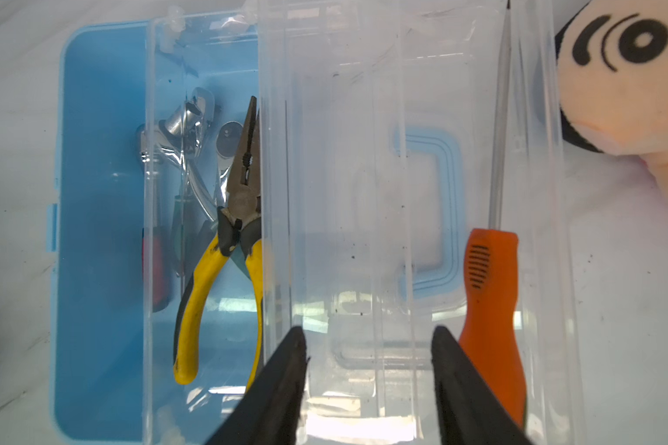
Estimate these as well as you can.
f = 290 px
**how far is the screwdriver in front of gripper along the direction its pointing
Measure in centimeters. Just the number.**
1.3

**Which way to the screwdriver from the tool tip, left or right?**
right

